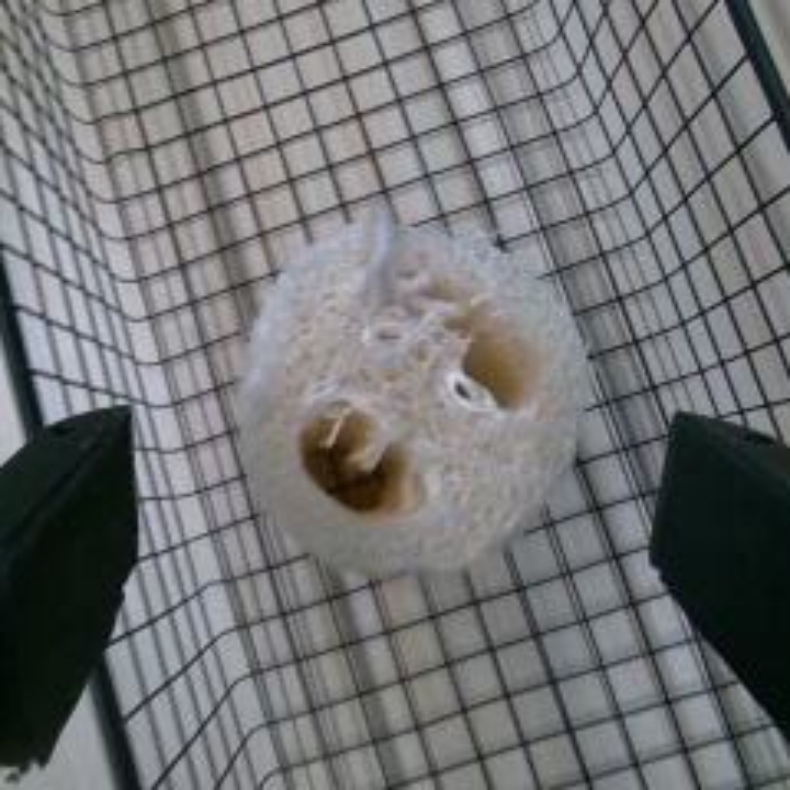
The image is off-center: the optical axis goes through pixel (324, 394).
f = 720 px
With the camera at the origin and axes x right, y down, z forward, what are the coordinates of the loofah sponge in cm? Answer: (1.6, -0.3, 12.3)
